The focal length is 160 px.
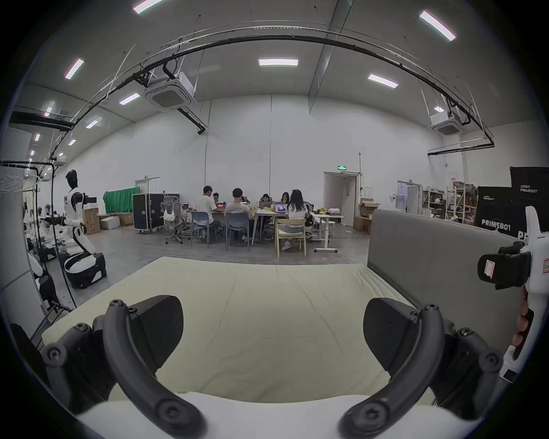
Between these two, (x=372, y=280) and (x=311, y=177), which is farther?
(x=311, y=177)

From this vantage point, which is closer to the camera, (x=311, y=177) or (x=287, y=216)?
(x=287, y=216)

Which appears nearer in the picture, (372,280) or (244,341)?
(244,341)

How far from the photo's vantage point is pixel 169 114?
18.169 ft

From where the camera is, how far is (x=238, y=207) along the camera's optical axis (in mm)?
3118

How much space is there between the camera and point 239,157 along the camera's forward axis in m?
5.840

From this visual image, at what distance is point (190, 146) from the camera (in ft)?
18.953

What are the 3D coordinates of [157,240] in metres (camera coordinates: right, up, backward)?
(-3.190, -0.559, -3.665)

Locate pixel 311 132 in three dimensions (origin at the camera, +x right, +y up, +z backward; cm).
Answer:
(144.3, 345.1, -566.6)

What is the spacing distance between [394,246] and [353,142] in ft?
20.644

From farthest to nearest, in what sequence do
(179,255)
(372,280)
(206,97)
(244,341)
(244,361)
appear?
(206,97), (179,255), (372,280), (244,341), (244,361)

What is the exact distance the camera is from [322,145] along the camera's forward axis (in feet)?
18.810

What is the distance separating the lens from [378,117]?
213.20 inches

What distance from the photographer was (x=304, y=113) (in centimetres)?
555.8

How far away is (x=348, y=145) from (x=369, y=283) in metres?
6.308

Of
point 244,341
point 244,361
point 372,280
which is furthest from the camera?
point 372,280

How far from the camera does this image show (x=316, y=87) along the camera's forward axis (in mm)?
4164

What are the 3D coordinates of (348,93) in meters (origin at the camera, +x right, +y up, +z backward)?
(2.961, 5.080, -4.782)

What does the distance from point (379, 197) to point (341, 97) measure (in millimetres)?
4534

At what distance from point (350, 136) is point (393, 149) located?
2.306m

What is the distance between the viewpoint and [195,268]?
4.005 feet

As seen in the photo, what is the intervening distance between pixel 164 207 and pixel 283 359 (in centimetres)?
395.0

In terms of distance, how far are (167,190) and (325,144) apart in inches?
270.72
